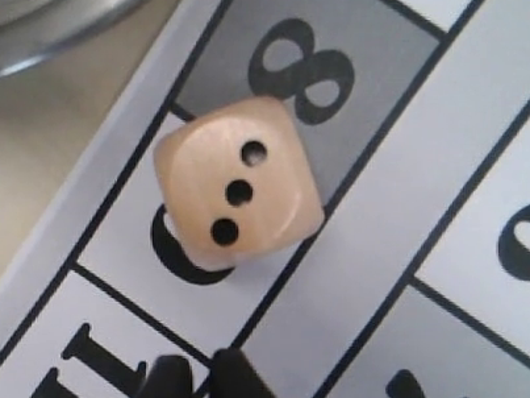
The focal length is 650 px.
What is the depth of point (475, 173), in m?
0.147
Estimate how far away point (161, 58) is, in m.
0.154
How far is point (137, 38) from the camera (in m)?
0.154
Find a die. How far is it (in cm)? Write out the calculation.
Pixel: (234, 175)
Edges: (211, 114), (263, 253)
Apparent size = √((263 − 211)² + (253 − 114)²) = 148 px
Actual size ≈ 2.9 cm
Depth = focal length × actual size ÷ apparent size = 650 × 2.9 ÷ 148 = 12.7 cm
